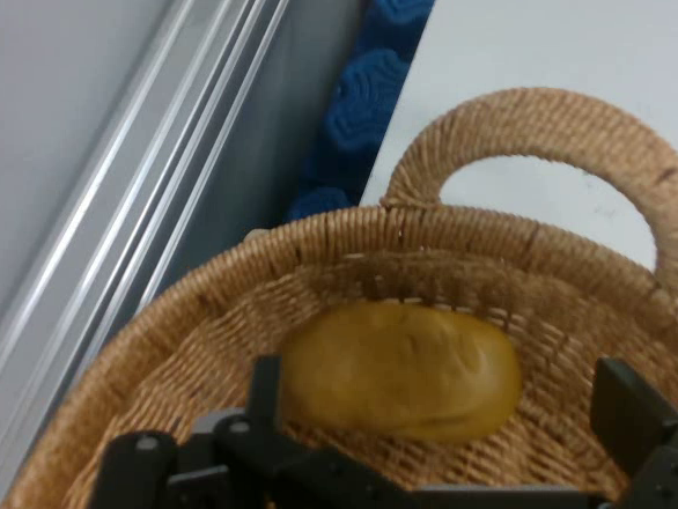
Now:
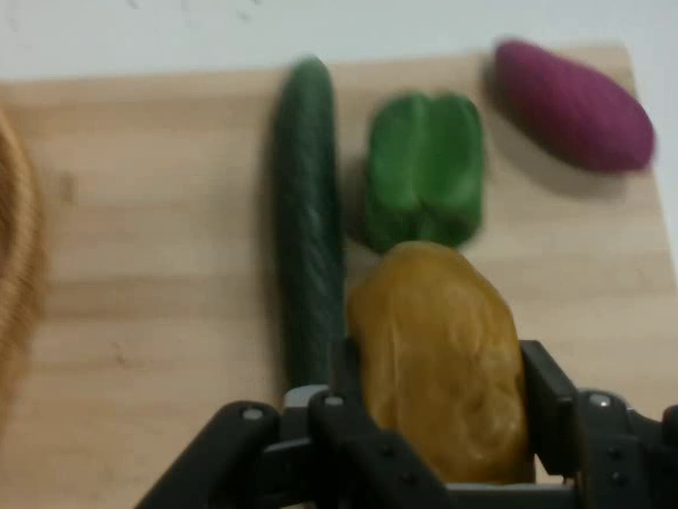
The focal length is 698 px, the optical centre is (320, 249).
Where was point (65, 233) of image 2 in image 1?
out of view
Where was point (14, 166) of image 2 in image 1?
out of view
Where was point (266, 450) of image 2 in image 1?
on the gripper
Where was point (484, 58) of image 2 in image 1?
out of view
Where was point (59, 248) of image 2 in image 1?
out of view
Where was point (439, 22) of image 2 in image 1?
out of view
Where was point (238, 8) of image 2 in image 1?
out of view
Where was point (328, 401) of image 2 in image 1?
on the gripper
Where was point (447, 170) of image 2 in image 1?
out of view
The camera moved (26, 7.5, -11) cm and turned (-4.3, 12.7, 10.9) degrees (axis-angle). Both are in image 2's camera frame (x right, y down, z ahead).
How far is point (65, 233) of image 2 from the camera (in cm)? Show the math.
Same point in image 1: out of view, so can't triangulate
Estimated depth ≈ 41.2 cm
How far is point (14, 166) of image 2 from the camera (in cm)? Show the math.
Same point in image 1: out of view, so can't triangulate
Estimated depth ≈ 36.8 cm
